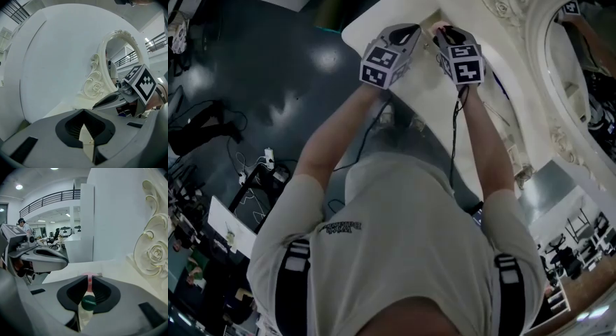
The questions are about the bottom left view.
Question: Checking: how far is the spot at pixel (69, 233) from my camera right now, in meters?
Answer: 2.377 m

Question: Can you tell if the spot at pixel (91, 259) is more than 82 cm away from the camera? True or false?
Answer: true

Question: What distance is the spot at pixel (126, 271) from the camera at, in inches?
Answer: 5.5 in

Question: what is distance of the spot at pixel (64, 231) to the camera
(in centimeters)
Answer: 219.4 cm

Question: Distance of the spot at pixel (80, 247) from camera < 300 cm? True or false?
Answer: true

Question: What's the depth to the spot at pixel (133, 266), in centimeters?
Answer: 13.1 cm

